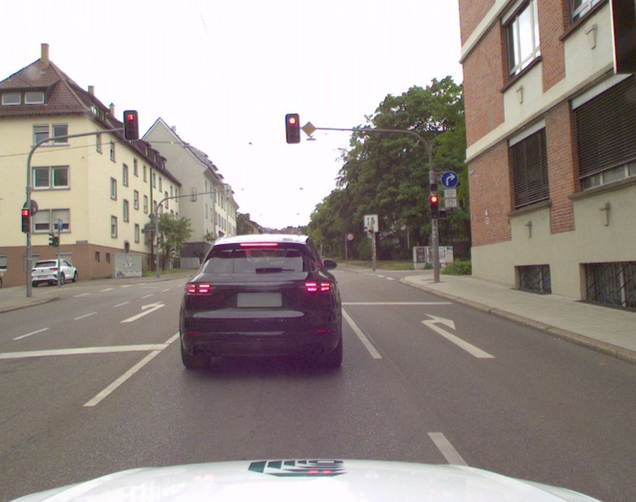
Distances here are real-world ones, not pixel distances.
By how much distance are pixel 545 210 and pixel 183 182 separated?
5896cm

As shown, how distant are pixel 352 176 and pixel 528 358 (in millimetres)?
45185

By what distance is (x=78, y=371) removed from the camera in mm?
7141

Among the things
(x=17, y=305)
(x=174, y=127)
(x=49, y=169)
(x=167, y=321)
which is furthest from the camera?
(x=174, y=127)

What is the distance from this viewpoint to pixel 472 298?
1479 centimetres

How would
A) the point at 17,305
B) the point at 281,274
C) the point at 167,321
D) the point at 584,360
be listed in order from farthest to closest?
the point at 17,305 → the point at 167,321 → the point at 584,360 → the point at 281,274

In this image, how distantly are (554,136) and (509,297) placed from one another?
13.2 feet

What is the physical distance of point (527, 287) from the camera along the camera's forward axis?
1696cm

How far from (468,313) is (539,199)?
4725 millimetres

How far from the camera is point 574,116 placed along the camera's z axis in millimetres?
13624

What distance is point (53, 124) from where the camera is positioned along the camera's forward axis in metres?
38.1

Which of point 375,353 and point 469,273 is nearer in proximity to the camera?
point 375,353

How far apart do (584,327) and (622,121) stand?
461 centimetres

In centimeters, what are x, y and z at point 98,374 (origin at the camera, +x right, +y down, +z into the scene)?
(-268, 147, 691)

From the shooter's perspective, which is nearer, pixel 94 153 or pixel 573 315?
pixel 573 315

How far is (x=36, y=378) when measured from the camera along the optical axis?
6789mm

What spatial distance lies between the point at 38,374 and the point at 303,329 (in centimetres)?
342

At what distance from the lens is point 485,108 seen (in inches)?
759

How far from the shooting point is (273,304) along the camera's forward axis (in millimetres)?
6605

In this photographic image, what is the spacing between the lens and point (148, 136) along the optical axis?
6916 centimetres

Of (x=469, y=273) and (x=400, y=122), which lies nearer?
(x=469, y=273)

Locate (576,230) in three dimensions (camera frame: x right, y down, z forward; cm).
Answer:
(578, -48, 1349)

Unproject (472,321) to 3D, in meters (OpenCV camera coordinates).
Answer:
(2.92, 1.33, 11.44)
